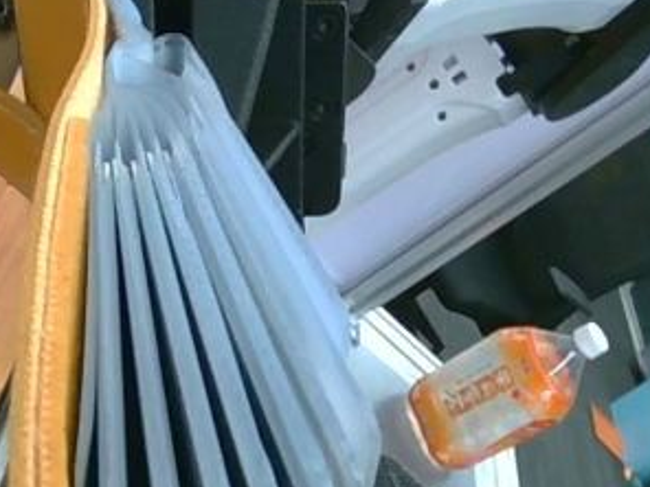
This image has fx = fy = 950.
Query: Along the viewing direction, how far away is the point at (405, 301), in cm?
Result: 276.5 centimeters.
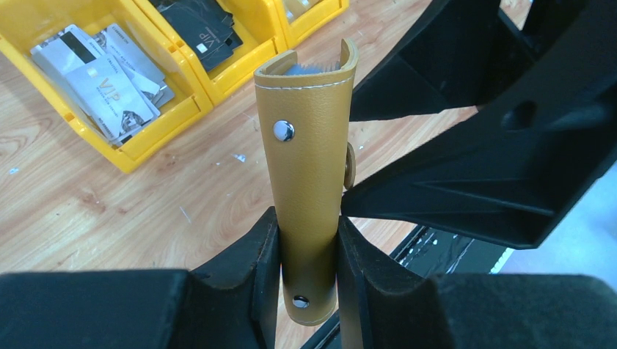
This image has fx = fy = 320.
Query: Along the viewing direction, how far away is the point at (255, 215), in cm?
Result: 39.0 centimeters.
